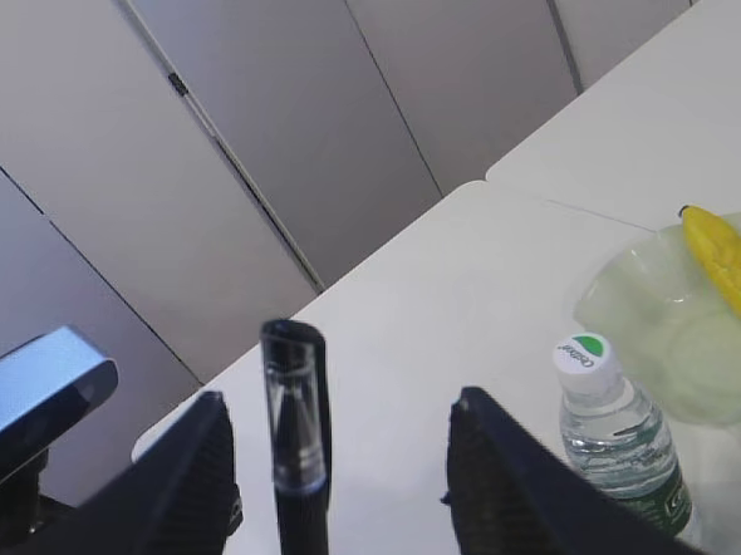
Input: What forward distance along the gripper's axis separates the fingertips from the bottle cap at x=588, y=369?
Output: 0.178 m.
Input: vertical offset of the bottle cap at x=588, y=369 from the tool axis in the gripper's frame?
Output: 0.109 m down.
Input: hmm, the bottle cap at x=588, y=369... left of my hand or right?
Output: Right.
